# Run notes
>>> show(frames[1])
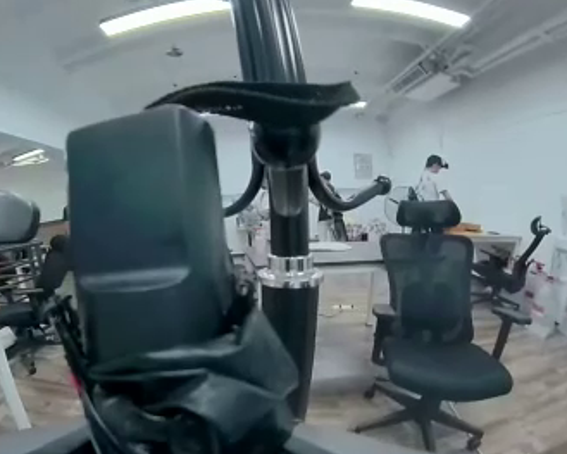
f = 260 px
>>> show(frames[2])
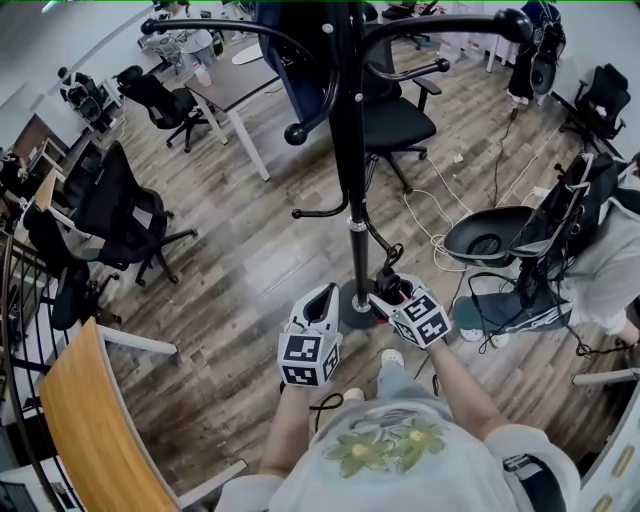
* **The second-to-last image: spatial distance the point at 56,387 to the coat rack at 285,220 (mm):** 1974
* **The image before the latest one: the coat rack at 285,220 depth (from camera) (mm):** 214
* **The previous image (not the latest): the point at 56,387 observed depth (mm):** 1042
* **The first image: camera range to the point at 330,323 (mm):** 2510
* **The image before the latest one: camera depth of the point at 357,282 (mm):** 3603
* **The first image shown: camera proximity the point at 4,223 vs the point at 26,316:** point at 4,223
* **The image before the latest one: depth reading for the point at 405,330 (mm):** 1386
